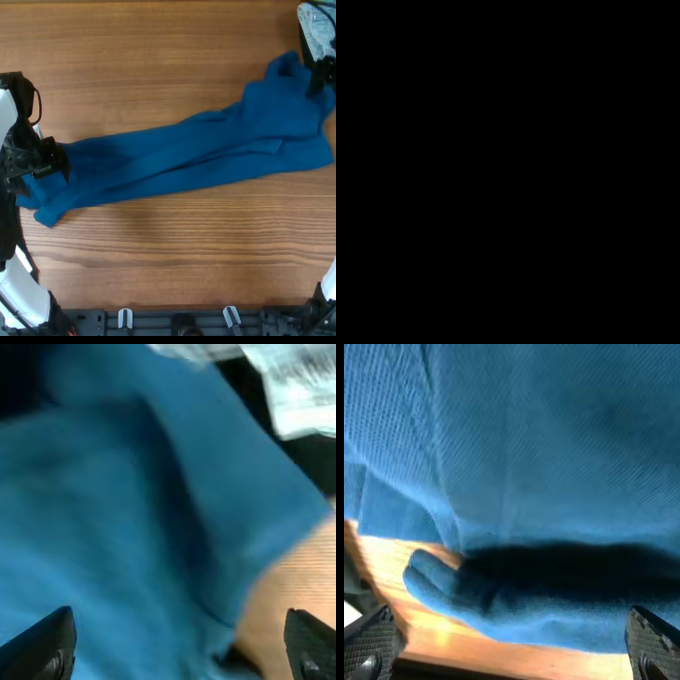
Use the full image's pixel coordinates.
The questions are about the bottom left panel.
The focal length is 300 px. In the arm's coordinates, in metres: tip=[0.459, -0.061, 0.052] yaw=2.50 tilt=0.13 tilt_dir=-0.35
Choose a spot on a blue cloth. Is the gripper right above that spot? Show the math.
Blue cloth: at (78, 512)
Going straight down, the gripper lands at: (202, 530)
Gap right in the image ~ -0.063 m
Gap up in the image ~ 0.004 m
Image right, in the arm's axes = (cos(yaw), sin(yaw)) = (cos(2.50), sin(2.50)) = (-0.801, 0.598)
Image up, in the arm's axes = (-sin(yaw), cos(yaw)) = (-0.598, -0.801)
Move = gap right * image right + gap up * image up = -0.063 * (-0.801, 0.598) + 0.004 * (-0.598, -0.801) = (0.048, -0.041) m
Goal = tip + move = (0.459, -0.061) + (0.048, -0.041) = (0.507, -0.102) m
Distance to move = sqrt(0.048**2 + (-0.041)**2) = 0.063 m
Lined up (within 0.02 m)? 0.063 >= 0.02, so no
